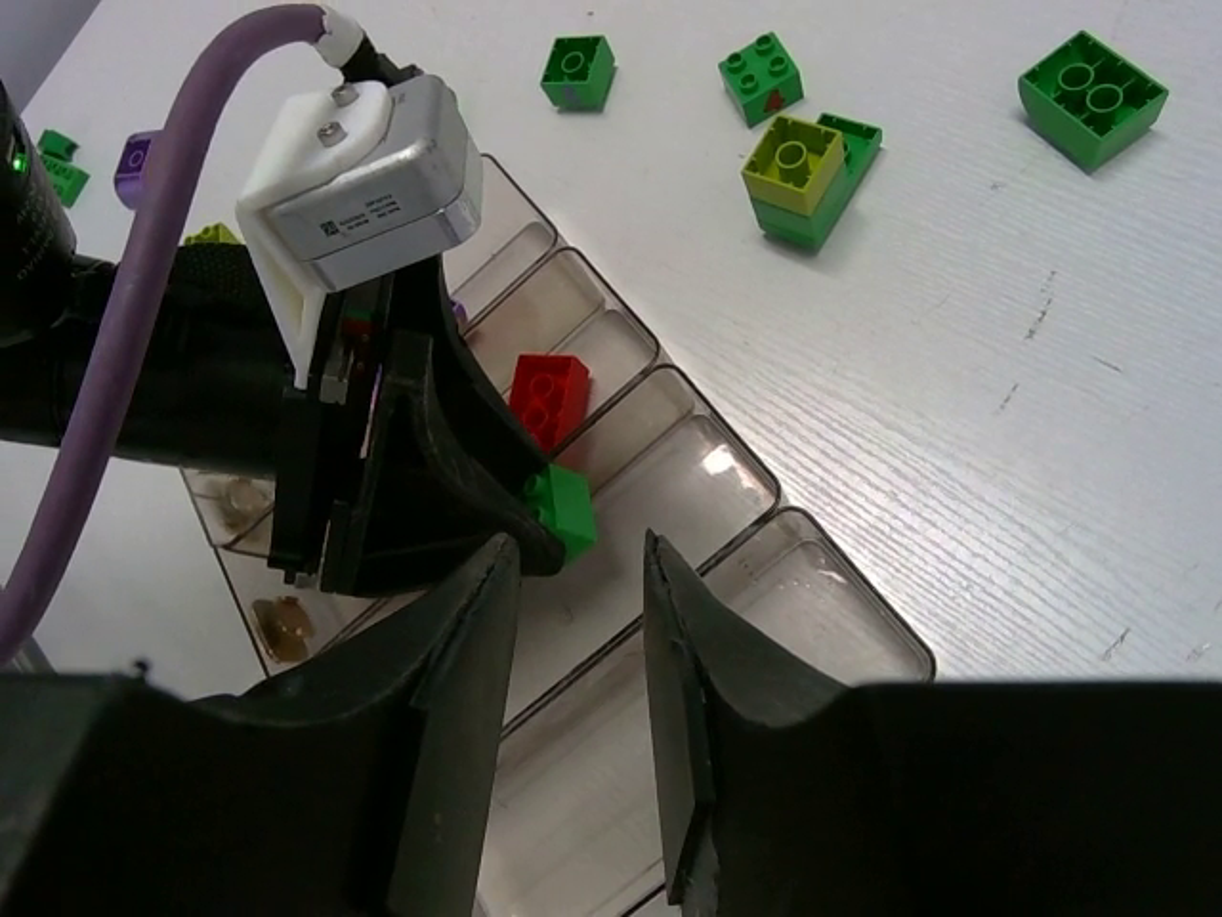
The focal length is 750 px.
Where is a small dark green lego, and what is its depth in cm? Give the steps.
Pixel: (579, 75)
Endpoints: (545, 73), (613, 73)
Size in pixels = 613 − 545 = 68 px
Physical size ≈ 4.0 cm
Depth = focal length × physical size ÷ size in pixels = 750 × 4.0 ÷ 68 = 44.1 cm
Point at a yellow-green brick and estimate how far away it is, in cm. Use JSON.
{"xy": [795, 161], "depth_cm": 33.1}
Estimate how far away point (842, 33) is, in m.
0.384
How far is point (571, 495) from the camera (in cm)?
29.5
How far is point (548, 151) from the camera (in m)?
0.435
